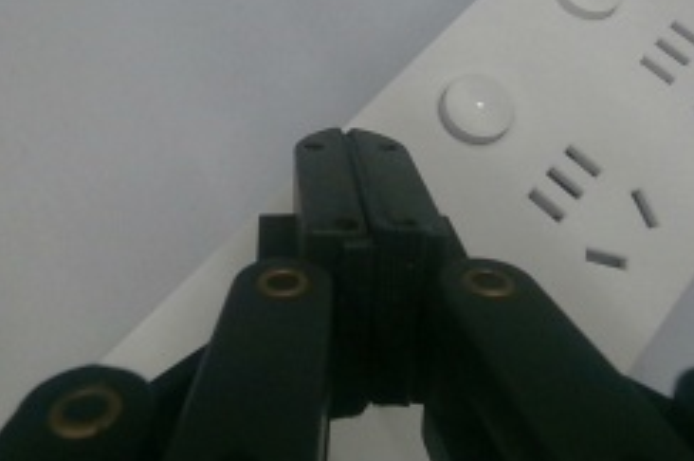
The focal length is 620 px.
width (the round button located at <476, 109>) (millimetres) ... 15
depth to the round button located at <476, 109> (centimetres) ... 12
